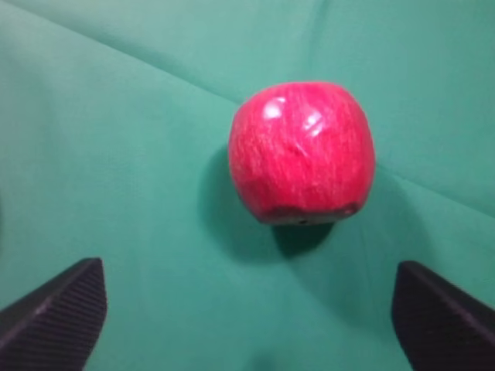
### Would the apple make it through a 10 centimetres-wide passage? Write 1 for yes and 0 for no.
1

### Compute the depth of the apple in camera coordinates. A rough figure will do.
approximately 17 centimetres

